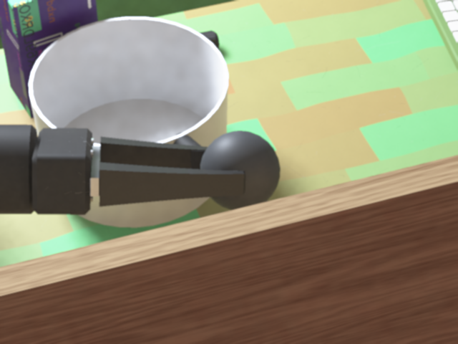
Operator: distance the ball near (247, 160) and the spot at pixel (149, 218)
Robot: Approximately 41 cm.
Operator: Tell me the distance between the camera and the ball near (247, 160).
Robot: Approximately 84 cm.
Operator: Camera-to-spot at pixel (265, 51) range?
Robot: Approximately 143 cm.
Operator: What is the distance between the spot at pixel (289, 113) and the spot at pixel (437, 135), measured point to point?
Robot: Approximately 16 cm.
Operator: What depth does the camera see the spot at pixel (126, 128) at?
Robot: Approximately 134 cm.
